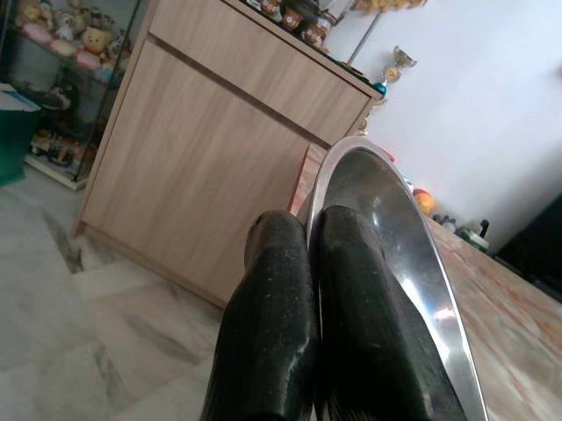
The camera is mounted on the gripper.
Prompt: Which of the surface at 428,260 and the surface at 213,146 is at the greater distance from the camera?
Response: surface at 213,146

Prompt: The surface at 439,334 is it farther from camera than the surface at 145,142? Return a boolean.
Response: False

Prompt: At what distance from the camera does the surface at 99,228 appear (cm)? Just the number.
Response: 114

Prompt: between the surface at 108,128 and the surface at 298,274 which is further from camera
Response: surface at 108,128

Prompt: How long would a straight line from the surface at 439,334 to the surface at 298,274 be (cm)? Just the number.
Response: 18

